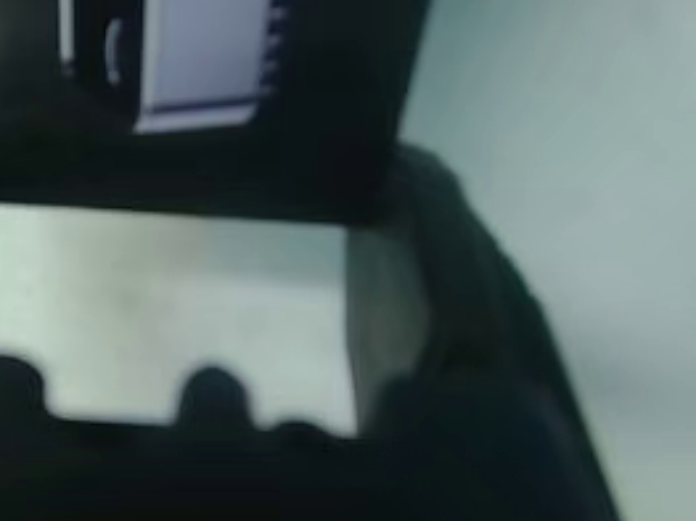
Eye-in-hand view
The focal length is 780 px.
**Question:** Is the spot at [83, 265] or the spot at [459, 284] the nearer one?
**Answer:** Pretty sure it's the spot at [459, 284].

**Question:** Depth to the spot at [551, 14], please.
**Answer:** Close to 6.4 inches.

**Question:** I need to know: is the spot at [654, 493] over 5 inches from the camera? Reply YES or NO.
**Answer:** YES

